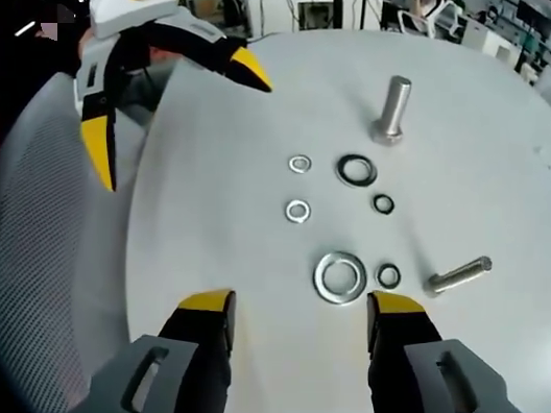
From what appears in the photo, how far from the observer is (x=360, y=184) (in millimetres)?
166

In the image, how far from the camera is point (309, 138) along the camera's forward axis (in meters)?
0.198

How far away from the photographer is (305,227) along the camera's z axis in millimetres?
155

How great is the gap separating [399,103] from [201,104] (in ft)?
0.743

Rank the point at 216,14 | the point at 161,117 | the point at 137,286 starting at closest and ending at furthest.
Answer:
the point at 137,286 → the point at 161,117 → the point at 216,14

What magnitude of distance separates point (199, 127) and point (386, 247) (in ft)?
0.714

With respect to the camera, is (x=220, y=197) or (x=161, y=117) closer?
(x=220, y=197)

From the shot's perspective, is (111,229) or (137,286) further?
(111,229)

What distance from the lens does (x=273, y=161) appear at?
0.188 metres

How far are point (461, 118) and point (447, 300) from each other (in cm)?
24.0

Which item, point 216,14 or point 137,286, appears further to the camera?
point 216,14

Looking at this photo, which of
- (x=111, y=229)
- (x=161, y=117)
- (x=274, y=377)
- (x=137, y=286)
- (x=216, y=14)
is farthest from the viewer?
(x=216, y=14)

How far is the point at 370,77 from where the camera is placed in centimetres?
25.0

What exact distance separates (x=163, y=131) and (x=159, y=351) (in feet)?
0.808

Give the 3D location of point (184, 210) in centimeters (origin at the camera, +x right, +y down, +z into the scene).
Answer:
(-7.6, 0.4, 17.5)

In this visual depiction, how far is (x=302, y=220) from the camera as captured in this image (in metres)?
0.158

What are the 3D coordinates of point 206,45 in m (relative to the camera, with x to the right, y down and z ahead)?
(-0.060, -0.132, 0.141)

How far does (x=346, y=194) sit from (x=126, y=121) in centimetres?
26.3

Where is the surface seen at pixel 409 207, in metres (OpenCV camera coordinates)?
(0.104, 0.001, 0.151)

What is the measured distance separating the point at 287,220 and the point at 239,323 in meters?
0.079

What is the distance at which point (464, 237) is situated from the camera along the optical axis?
13.0 cm

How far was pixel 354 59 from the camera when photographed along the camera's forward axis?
283mm

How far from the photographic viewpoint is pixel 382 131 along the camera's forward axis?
0.586 feet
